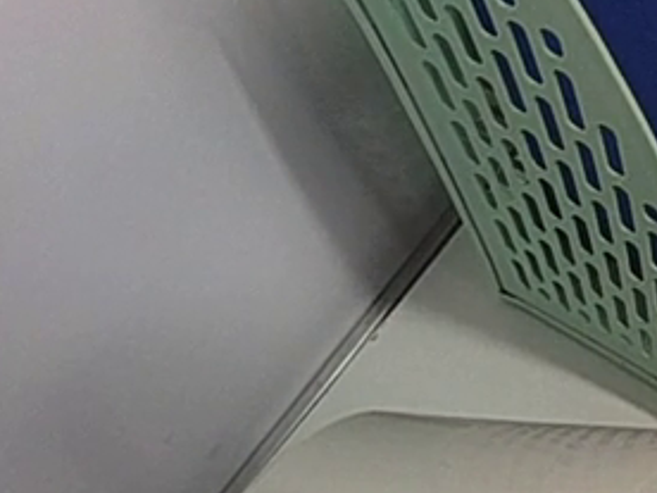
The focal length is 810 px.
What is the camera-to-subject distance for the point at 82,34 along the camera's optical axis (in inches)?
12.19

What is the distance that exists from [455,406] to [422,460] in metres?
0.262

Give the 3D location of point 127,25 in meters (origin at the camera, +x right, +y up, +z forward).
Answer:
(-0.082, 0.093, 0.321)

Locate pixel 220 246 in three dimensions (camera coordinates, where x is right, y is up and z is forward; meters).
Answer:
(-0.053, 0.000, 0.395)

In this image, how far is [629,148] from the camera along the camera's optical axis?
23.6 cm

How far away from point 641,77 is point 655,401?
0.555 feet

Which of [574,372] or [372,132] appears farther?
[372,132]

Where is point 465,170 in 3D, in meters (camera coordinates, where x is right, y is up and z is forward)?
(0.056, 0.032, 0.330)

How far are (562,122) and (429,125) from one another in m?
0.074

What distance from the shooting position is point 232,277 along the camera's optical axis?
0.408 meters

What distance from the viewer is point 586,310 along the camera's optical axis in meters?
0.353

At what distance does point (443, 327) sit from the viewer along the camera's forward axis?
0.440 metres

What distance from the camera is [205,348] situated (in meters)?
0.411

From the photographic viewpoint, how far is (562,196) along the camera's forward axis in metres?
0.290

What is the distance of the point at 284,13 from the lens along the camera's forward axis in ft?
1.226

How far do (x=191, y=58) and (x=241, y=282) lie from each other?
0.399 ft

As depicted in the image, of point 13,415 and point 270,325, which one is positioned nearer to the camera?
point 13,415

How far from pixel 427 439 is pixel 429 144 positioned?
0.184m

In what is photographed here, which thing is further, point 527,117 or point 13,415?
point 13,415

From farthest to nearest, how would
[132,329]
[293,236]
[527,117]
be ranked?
[293,236]
[132,329]
[527,117]

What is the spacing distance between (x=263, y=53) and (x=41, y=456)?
21.9cm

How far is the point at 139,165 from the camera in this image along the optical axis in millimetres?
349

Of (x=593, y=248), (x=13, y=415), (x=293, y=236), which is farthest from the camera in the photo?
(x=293, y=236)
